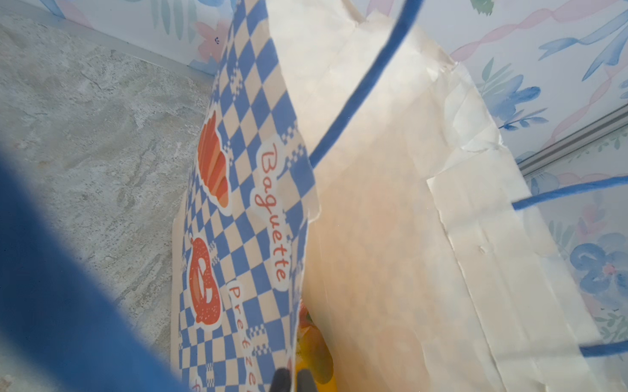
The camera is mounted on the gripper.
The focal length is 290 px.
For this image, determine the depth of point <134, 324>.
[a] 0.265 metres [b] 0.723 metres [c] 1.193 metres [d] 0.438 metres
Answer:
[a] 0.265 metres
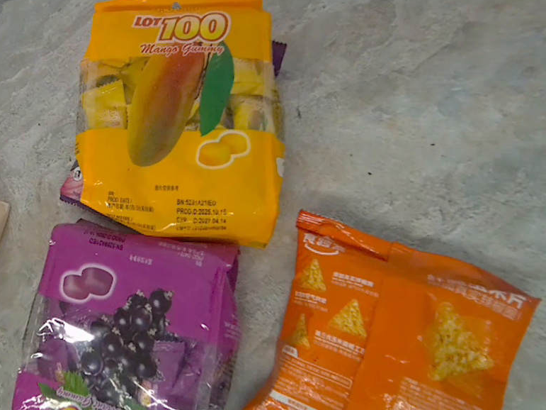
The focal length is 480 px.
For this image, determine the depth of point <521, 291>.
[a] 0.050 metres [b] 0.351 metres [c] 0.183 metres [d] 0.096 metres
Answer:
[b] 0.351 metres
